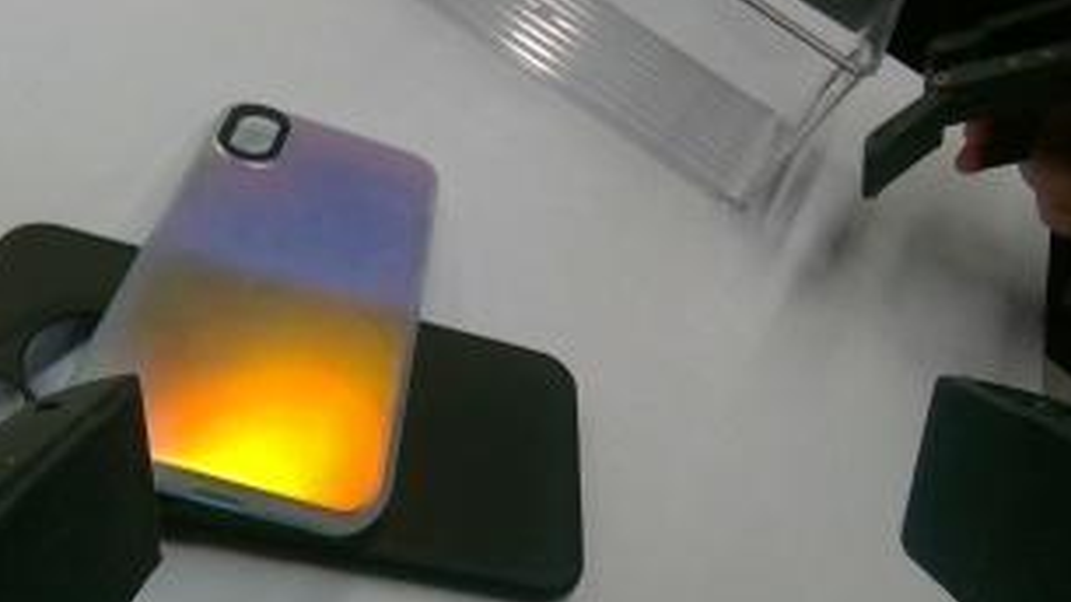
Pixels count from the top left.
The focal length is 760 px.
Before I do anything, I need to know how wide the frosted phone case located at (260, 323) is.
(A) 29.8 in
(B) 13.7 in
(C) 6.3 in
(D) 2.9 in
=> (D) 2.9 in
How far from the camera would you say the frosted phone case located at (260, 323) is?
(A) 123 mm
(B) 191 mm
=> (B) 191 mm
